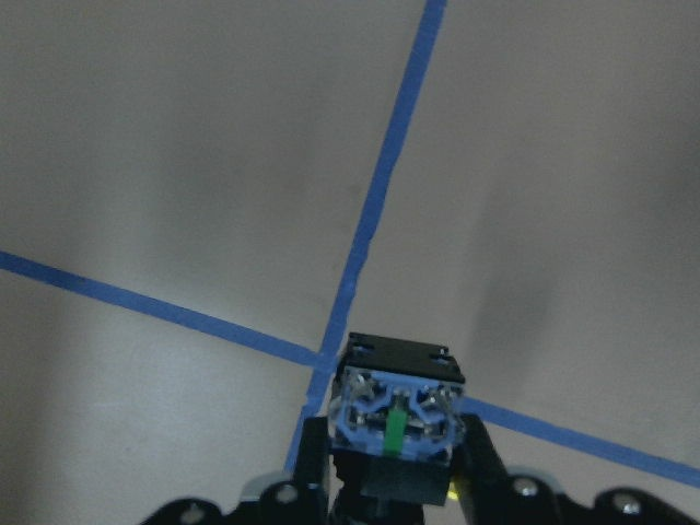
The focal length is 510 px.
Operator: What depth does the camera see the surface at (235, 191) at?
A) 15.3in B) 10.4in
Robot: B
Operator: Looking at this photo, what's the depth of the surface at (404, 220)?
A) 29.8in B) 17.5in C) 10.2in
Robot: C
Operator: distance from camera to the surface at (194, 241)?
A) 2.3in B) 22.9in C) 10.6in D) 4.9in
Robot: C
